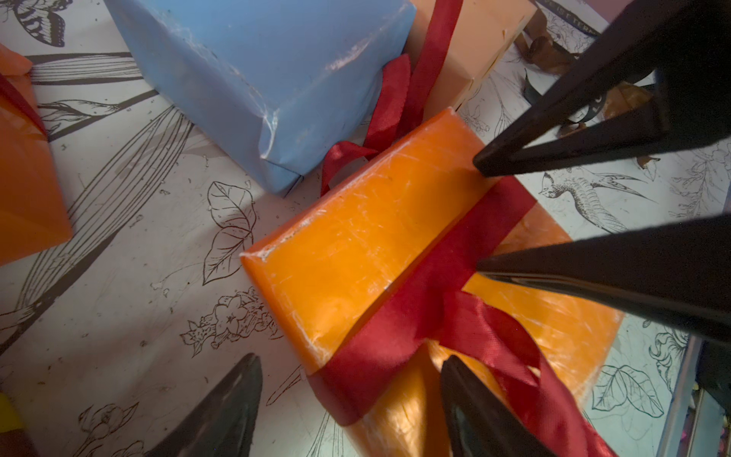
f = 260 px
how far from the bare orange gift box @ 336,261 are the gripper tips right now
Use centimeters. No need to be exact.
4
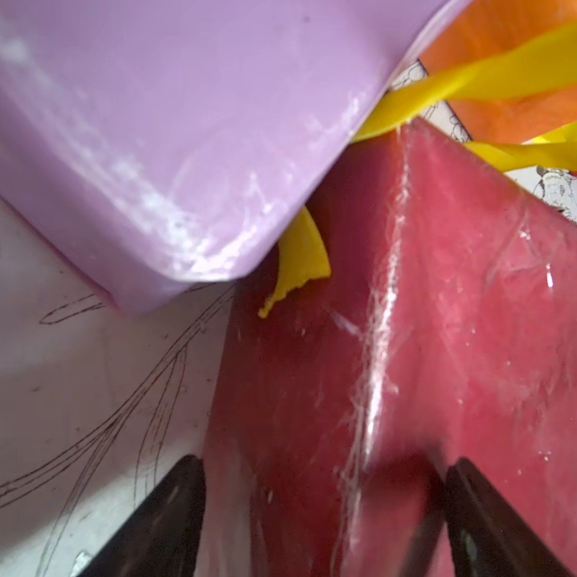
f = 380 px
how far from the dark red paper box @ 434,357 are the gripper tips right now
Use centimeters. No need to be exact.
4
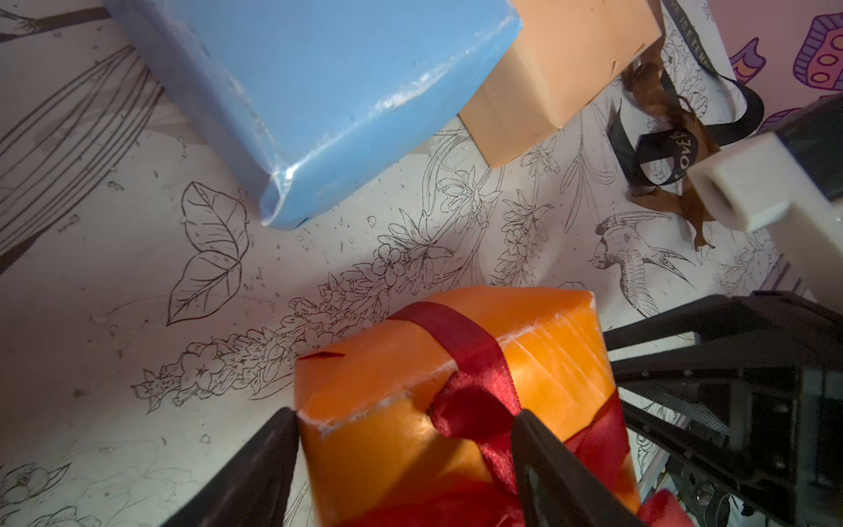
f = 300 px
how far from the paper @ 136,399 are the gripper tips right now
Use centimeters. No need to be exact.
13
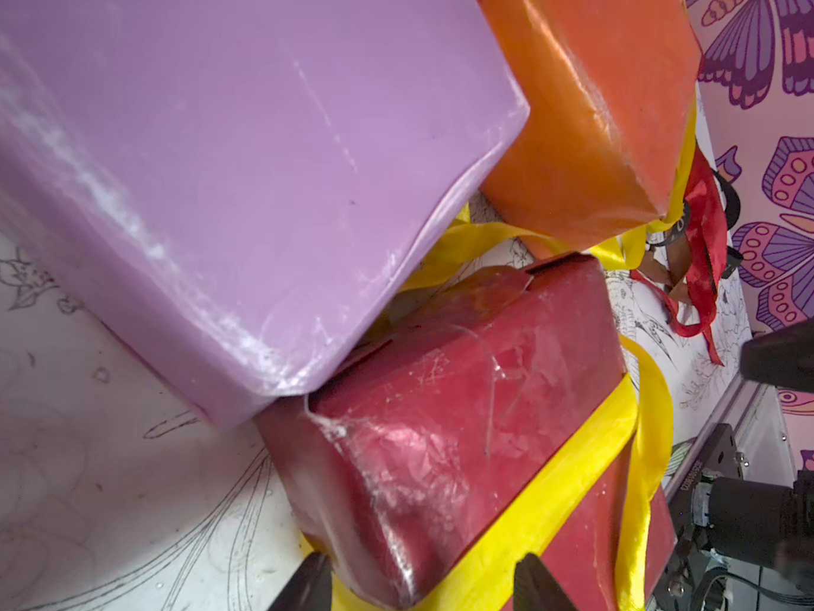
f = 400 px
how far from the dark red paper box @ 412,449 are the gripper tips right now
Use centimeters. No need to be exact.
3
